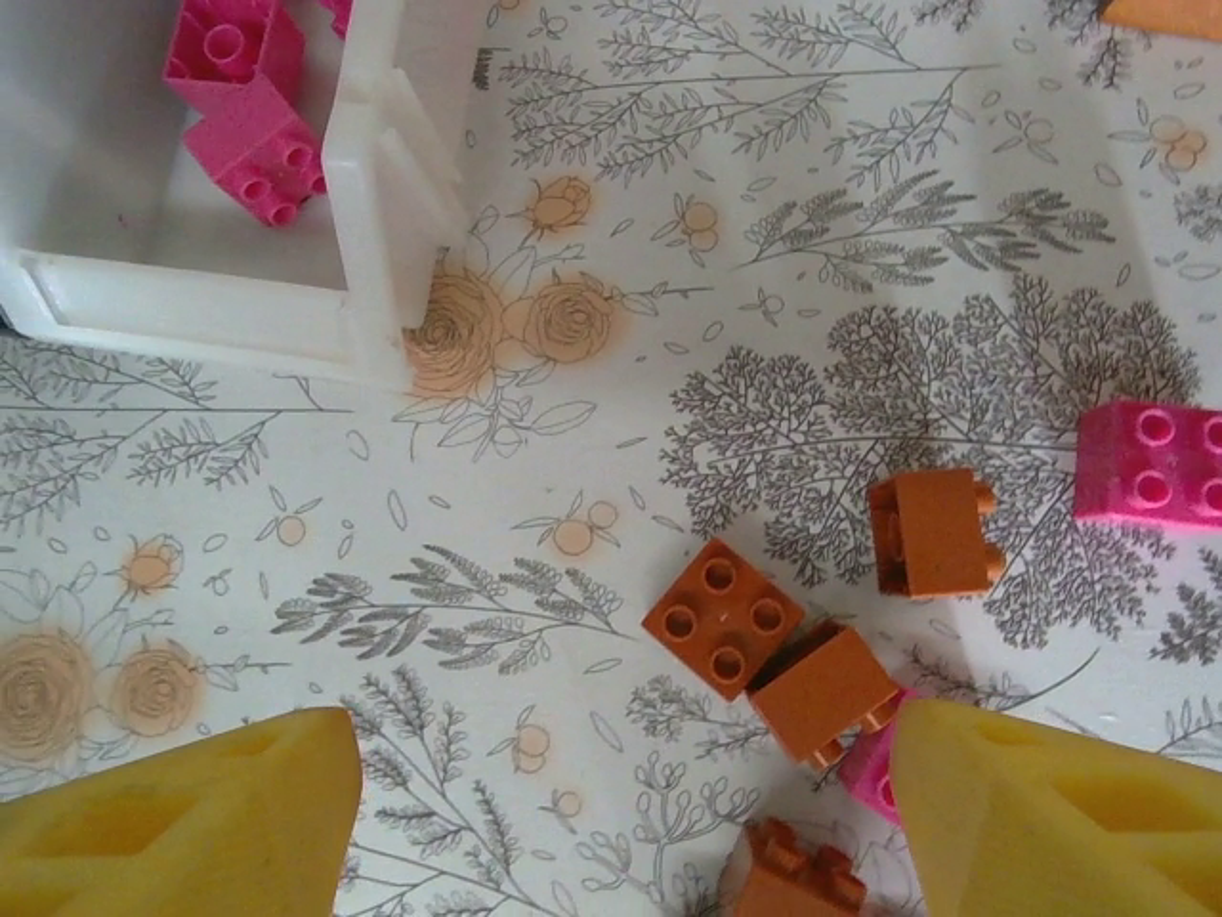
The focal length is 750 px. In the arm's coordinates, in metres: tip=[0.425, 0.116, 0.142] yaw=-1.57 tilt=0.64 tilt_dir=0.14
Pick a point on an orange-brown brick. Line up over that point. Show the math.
Orange-brown brick: at (722, 619)
Where the gripper would land: (667, 662)
Error right in the image ~ 0.016 m
Error up in the image ~ 0.012 m
Image right, in the arm's axes = (cos(yaw), sin(yaw)) = (cos(-1.57), sin(-1.57)) = (0.001, -1.000)
Image up, in the arm's axes = (-sin(yaw), cos(yaw)) = (1.000, 0.001)
Move = error right * image right + error up * image up = 0.016 * (0.001, -1.000) + 0.012 * (1.000, 0.001) = (0.012, -0.016) m
Target = tip + move = (0.425, 0.116) + (0.012, -0.016) = (0.437, 0.100) m
Distance to move = sqrt(0.012**2 + (-0.016)**2) = 0.02000 m
Lined up before the move (within 0.02 m)? 0.02000 >= 0.02, so no
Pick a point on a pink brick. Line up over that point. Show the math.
Pink brick: at (1148, 457)
Where the gripper would land: (667, 662)
Error right in the image ~ 0.128 m
Error up in the image ~ 0.051 m
Image right, in the arm's axes = (cos(yaw), sin(yaw)) = (cos(-1.57), sin(-1.57)) = (0.001, -1.000)
Image up, in the arm's axes = (-sin(yaw), cos(yaw)) = (1.000, 0.001)
Move = error right * image right + error up * image up = 0.128 * (0.001, -1.000) + 0.051 * (1.000, 0.001) = (0.051, -0.128) m
Target = tip + move = (0.425, 0.116) + (0.051, -0.128) = (0.476, -0.012) m
Distance to move = sqrt(0.051**2 + (-0.128)**2) = 0.138 m
Lined up before the move (within 0.02 m)? 0.138 >= 0.02, so no
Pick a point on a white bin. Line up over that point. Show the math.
White bin: at (83, 276)
Where the gripper would land: (667, 662)
Error right in the image ~ -0.154 m
Error up in the image ~ 0.107 m
Image right, in the arm's axes = (cos(yaw), sin(yaw)) = (cos(-1.57), sin(-1.57)) = (0.001, -1.000)
Image up, in the arm's axes = (-sin(yaw), cos(yaw)) = (1.000, 0.001)
Move = error right * image right + error up * image up = -0.154 * (0.001, -1.000) + 0.107 * (1.000, 0.001) = (0.107, 0.154) m
Target = tip + move = (0.425, 0.116) + (0.107, 0.154) = (0.532, 0.270) m
Distance to move = sqrt(0.107**2 + 0.154**2) = 0.188 m
Lined up before the move (within 0.02 m)? 0.188 >= 0.02, so no
